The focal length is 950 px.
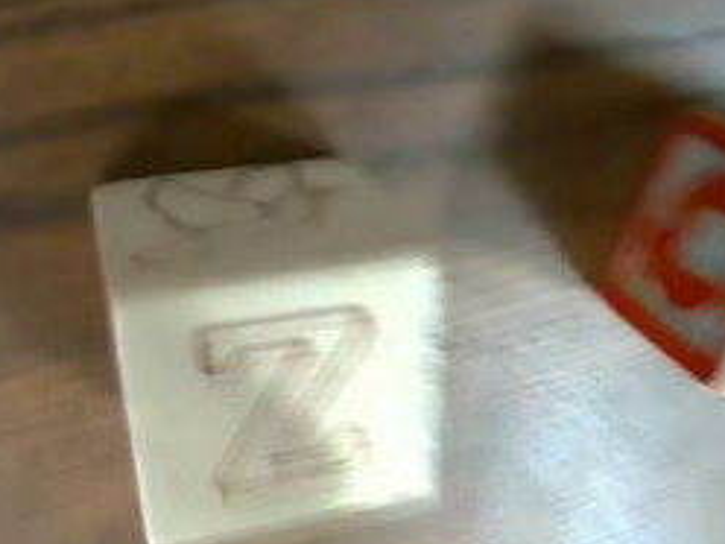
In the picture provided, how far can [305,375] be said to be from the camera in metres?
0.090

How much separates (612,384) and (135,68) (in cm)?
8.3

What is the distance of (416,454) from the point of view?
3.84 inches

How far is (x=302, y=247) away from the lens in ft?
0.295

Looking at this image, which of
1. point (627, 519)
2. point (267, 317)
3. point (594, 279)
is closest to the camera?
point (267, 317)

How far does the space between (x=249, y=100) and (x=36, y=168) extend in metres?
0.025

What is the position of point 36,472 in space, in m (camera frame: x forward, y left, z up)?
(0.120, 0.041, -0.025)

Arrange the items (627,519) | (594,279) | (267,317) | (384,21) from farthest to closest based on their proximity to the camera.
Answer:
(627,519) → (594,279) → (384,21) → (267,317)

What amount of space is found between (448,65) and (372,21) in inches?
0.44

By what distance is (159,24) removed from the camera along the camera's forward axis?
104 millimetres

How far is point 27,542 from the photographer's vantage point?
0.124 m

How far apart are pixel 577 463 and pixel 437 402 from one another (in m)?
0.029

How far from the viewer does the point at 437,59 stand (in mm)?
114

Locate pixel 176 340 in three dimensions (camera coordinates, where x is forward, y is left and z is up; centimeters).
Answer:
(8.5, 1.6, -0.6)

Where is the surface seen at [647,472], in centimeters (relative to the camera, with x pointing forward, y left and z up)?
(15.2, -4.7, -3.3)

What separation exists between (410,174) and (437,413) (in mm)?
36

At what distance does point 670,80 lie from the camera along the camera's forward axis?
0.125m

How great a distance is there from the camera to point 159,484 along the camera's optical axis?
0.090m

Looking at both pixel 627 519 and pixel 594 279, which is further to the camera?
pixel 627 519

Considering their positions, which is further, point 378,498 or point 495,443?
point 495,443

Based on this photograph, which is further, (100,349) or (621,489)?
(621,489)

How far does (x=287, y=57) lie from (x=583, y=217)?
47 millimetres

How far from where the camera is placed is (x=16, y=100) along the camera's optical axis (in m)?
0.102
